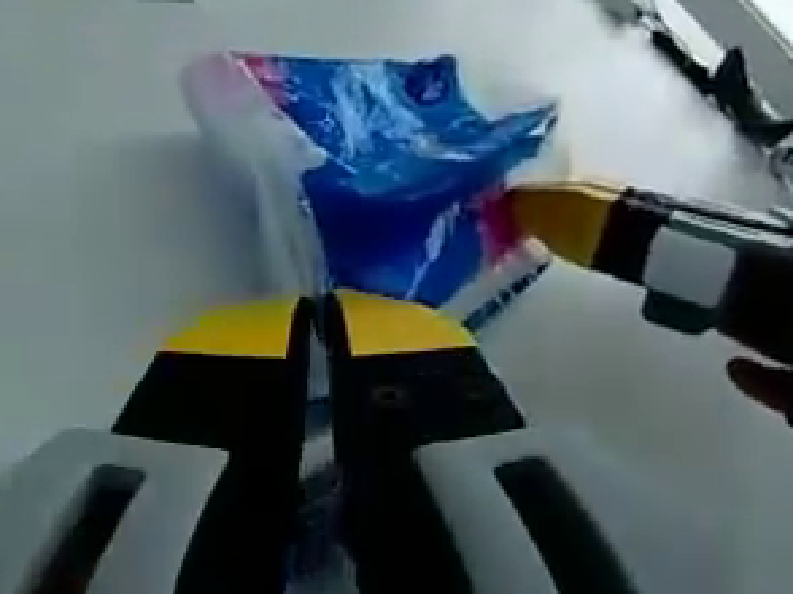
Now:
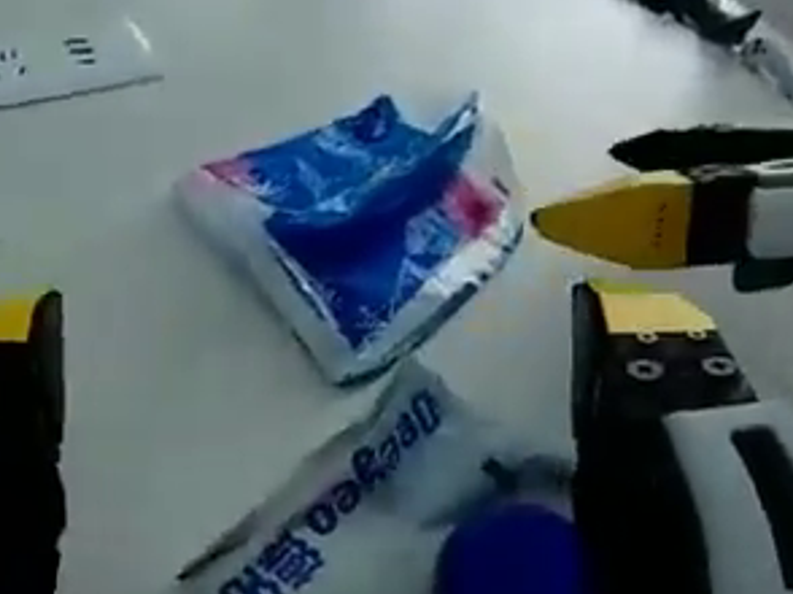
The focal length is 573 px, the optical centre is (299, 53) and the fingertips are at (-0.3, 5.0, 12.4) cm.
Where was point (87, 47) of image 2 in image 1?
out of view
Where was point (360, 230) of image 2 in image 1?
[383, 215]
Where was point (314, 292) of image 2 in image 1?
[314, 270]
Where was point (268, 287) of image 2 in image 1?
[271, 253]
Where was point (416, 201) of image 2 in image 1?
[455, 193]
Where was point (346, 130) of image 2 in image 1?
[397, 77]
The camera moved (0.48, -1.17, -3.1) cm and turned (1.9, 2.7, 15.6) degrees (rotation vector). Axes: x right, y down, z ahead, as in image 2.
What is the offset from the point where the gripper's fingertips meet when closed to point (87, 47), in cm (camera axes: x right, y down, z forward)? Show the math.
Match in image 1: out of view, so can't triangulate
Estimated depth ≈ 28.9 cm
Right of the camera ≈ -11.2 cm
Down from the camera ≈ -0.3 cm
From the fingertips = (right, down, depth) - fingertips = (-11.2, -0.3, 28.9) - (-0.3, 5.0, 12.4) = (-10.9, -5.3, 16.5) cm
If I closed now, would that point be between the fingertips? no
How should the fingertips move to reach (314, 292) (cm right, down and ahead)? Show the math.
Match in image 1: (314, 270)
Lens distortion: too large to triangulate
Estimated depth ≈ 16.3 cm
Right of the camera ≈ 0.5 cm
Down from the camera ≈ 7.2 cm
From the fingertips = (right, down, depth) - fingertips = (0.5, 7.2, 16.3) - (-0.3, 5.0, 12.4) = (0.8, 2.2, 3.9) cm
If I closed now, would that point be between the fingertips? no
